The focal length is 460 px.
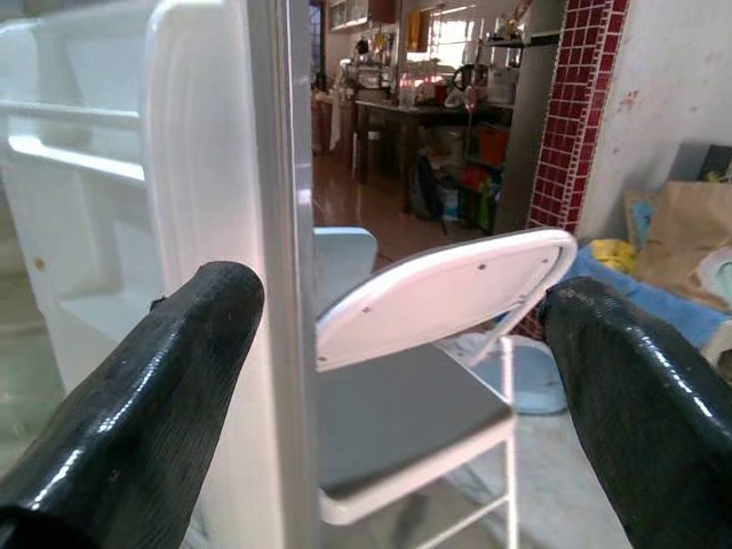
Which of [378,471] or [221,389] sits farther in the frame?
[378,471]

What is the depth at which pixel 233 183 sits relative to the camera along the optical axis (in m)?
0.358

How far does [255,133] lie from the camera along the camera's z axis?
1.113 feet

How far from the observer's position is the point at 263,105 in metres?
0.332

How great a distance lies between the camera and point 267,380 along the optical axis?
18.15 inches

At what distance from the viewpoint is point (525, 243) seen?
1.734ft

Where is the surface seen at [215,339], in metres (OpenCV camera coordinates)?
(-0.026, 0.012, 0.078)

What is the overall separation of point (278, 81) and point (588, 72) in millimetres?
1205

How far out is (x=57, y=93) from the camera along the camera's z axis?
52.7 cm

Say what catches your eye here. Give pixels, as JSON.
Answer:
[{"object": "red tiled pillar", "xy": [577, 114]}, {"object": "dark table", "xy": [400, 119]}]

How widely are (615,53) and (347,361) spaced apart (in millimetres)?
1206

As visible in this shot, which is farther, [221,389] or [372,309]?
[372,309]

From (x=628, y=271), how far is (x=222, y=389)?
152.2cm

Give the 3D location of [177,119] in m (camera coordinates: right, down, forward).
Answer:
(-0.132, -0.106, 0.320)

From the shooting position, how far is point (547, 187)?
1.494 m

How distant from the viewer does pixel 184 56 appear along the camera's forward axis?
1.008ft

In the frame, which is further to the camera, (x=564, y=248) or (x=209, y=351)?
(x=564, y=248)

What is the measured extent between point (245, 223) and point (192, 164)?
6.2 cm
